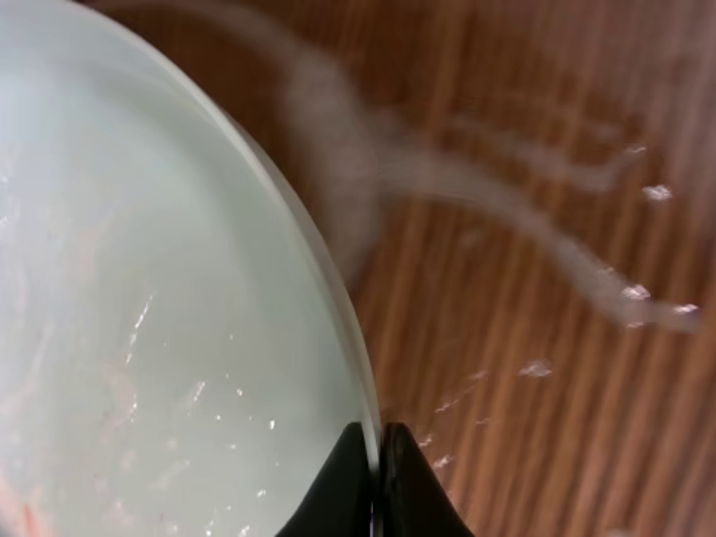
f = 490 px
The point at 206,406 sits 4.5 inches from the camera.
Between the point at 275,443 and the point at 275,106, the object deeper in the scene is the point at 275,106.
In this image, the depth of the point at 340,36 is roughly 5.1 inches.
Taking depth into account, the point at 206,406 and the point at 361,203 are 2.5 inches apart.
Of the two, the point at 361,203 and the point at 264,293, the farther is the point at 361,203.
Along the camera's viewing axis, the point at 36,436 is 5.4 inches out.
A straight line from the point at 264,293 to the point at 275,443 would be 1.3 inches long.
